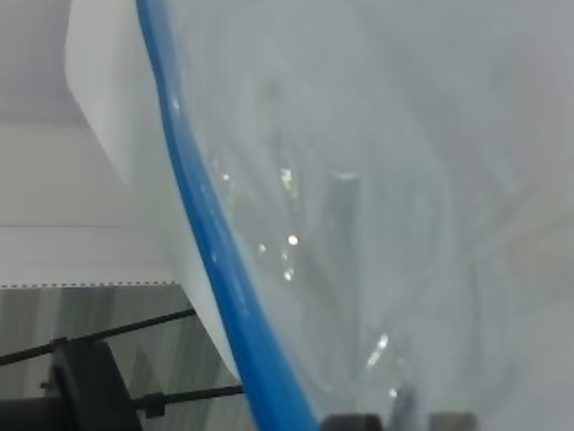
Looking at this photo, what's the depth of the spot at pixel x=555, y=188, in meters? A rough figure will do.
0.33 meters.
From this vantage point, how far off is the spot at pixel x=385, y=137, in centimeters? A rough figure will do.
Depth: 38 centimeters.
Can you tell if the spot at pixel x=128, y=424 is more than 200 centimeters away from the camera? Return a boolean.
False
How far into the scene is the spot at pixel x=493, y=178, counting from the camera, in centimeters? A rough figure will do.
It's 35 centimeters away.
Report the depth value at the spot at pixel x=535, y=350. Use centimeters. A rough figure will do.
The camera is 32 centimeters from the spot at pixel x=535, y=350.
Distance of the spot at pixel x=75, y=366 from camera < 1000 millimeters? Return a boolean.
True
